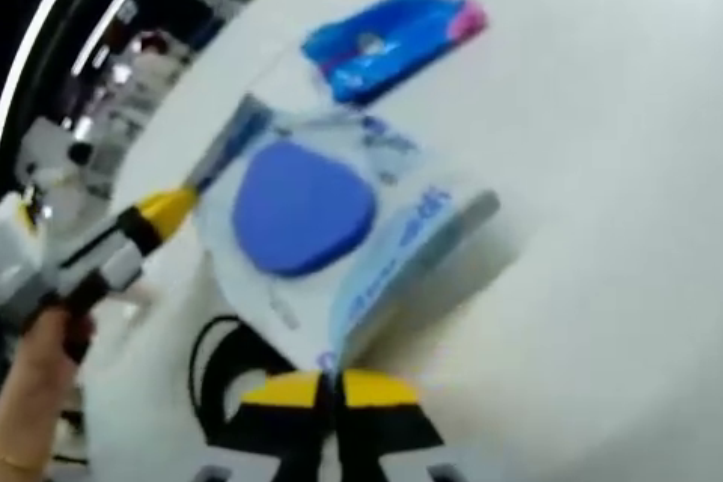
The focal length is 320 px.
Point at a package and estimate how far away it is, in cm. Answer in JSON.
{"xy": [321, 315], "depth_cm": 13.5}
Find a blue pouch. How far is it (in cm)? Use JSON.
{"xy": [365, 51], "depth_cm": 21.1}
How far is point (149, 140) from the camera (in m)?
0.758
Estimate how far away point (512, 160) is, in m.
0.130
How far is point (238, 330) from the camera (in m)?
0.192
